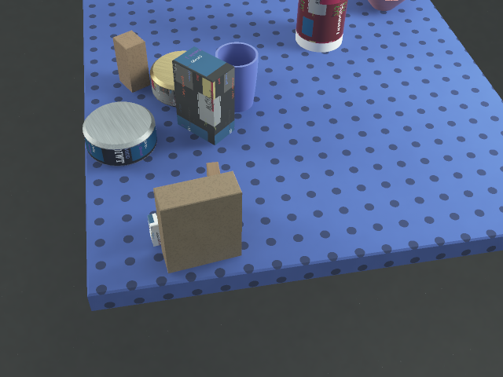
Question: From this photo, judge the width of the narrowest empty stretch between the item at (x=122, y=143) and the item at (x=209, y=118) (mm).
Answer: ~32 mm

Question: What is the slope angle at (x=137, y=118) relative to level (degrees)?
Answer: ~0°

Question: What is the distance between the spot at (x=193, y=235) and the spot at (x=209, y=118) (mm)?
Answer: ~187 mm

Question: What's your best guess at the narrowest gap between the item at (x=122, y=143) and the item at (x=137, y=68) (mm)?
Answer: ~57 mm

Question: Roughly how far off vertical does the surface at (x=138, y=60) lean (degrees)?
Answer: ~0°

